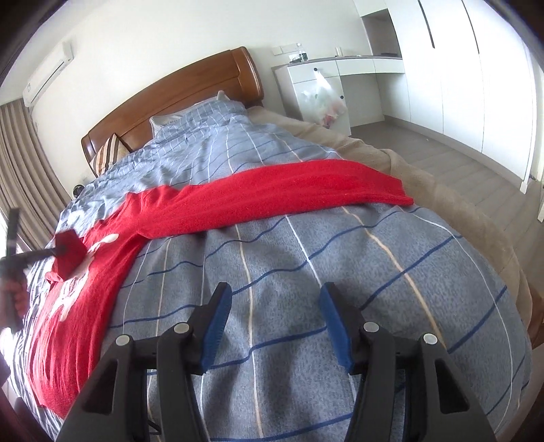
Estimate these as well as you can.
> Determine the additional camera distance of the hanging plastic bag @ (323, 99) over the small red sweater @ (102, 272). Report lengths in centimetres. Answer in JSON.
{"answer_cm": 103.8}
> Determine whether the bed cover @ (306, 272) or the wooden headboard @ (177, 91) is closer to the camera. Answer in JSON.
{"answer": "bed cover"}
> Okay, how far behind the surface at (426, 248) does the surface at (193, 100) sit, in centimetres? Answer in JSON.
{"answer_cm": 123.7}
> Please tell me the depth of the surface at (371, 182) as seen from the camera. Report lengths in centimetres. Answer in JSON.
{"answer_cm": 18.1}
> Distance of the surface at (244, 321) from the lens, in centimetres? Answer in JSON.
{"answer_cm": 12.1}
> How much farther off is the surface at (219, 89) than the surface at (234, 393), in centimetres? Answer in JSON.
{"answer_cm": 125.3}
